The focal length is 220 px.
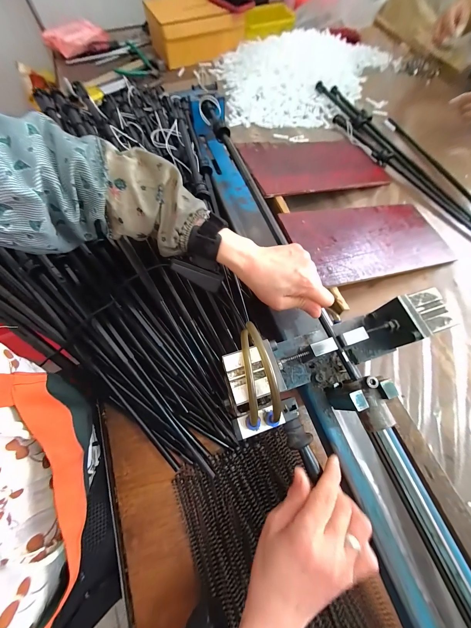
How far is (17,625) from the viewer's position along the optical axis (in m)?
0.144

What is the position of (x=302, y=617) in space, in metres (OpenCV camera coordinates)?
(0.059, 0.267, 0.196)

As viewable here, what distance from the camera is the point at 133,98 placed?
500mm

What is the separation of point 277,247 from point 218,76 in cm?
82.0

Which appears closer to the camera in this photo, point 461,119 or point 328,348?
point 328,348

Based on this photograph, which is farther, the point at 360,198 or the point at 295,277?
the point at 360,198

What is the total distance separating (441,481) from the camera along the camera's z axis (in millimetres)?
316

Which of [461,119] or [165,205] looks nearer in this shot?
[165,205]

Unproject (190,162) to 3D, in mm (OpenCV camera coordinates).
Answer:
(-83, -277, 407)

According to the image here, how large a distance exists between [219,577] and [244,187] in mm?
592

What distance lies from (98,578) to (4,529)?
0.673 ft

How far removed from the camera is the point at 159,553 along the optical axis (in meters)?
0.295

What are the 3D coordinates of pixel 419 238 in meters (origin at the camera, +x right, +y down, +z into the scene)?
(0.382, -0.157, 0.464)

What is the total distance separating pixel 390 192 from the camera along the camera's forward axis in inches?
21.78

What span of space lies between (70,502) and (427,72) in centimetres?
131.1

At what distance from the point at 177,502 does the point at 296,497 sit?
0.618 ft

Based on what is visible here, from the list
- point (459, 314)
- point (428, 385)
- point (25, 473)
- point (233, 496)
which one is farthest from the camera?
point (459, 314)

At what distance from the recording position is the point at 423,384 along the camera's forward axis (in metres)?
0.384

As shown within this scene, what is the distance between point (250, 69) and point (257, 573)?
1089mm

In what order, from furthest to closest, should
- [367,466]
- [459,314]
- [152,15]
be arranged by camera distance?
[152,15], [459,314], [367,466]

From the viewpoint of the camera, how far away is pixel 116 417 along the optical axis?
13.99 inches

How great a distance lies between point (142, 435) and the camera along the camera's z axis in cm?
34.7

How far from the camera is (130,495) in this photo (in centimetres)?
31.7
